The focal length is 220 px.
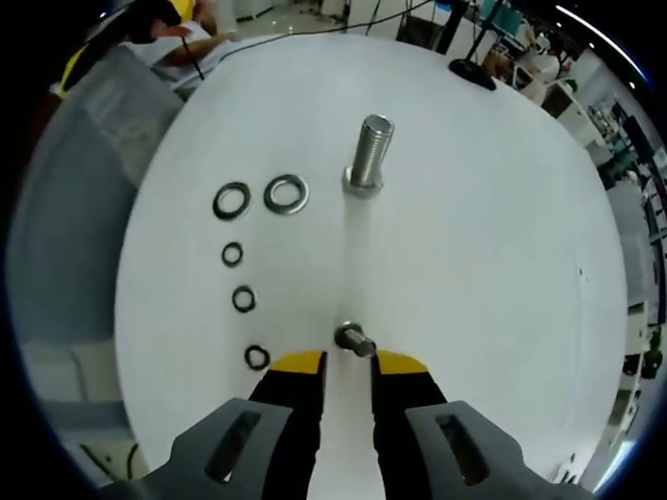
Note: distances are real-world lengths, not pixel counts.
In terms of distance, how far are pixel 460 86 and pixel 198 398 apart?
512 millimetres

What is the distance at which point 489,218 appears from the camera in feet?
0.584

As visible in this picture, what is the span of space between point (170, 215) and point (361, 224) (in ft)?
0.547

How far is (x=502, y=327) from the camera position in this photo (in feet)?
0.499

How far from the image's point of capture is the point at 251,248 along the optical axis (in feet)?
0.495

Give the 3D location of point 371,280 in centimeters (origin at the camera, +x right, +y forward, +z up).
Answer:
(2.2, 15.3, -1.8)

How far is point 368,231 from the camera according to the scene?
16.2cm

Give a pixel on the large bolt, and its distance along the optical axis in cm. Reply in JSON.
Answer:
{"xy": [367, 156], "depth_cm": 13.1}

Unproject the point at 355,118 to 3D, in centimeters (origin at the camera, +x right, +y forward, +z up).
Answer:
(1.5, 19.3, 13.8)

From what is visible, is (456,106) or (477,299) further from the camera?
(456,106)

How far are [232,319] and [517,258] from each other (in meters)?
0.259

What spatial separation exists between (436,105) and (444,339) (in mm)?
268

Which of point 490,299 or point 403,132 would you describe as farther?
point 403,132

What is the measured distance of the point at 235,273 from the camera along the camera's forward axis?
145mm

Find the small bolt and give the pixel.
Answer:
[354,338]

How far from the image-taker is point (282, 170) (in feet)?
0.556

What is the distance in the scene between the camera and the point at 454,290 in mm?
157

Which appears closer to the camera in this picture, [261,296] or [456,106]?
[261,296]

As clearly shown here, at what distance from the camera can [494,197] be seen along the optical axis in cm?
18.6
